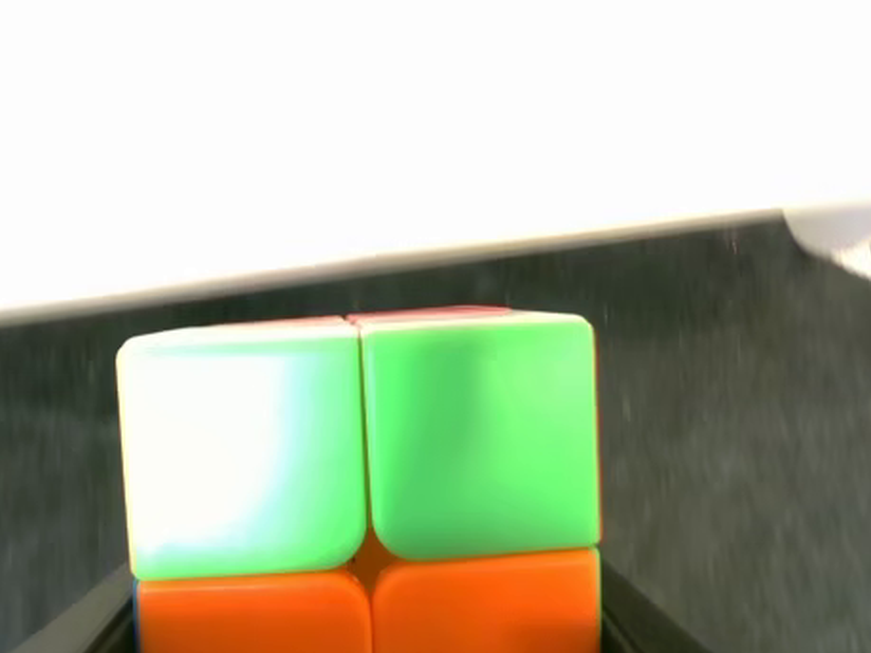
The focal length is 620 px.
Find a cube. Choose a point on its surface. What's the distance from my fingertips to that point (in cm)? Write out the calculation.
Where the fingertips would meet: pixel (374, 535), depth ≈ 9.9 cm
Cube: pixel (238, 393), depth ≈ 7.3 cm
Forward = object depth − fingertip depth = 7.3 − 9.9 = -2.6 cm
Right of the fingertips ≈ -1.6 cm
Down from the fingertips ≈ -2.5 cm
Straight-line distance = √(forward² + right² + down²) = √((-2.6)² + (-1.6)² + (-2.5)²) = 3.9 cm
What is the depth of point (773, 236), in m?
0.31
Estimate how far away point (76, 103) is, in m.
0.20
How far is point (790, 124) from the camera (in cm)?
22.5
